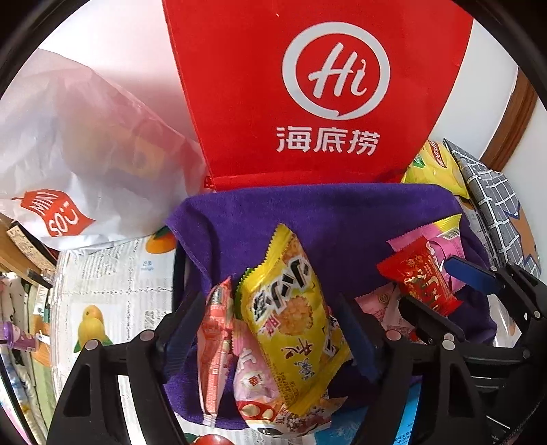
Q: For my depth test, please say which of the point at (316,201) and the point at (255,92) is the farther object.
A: point at (316,201)
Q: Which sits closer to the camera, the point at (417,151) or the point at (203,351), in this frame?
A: point at (203,351)
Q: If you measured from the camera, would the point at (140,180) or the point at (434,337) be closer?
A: point at (434,337)
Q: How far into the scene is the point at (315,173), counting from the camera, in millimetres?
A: 200
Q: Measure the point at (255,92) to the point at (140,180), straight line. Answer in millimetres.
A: 123
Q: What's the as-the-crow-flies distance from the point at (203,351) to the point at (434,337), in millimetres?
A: 146
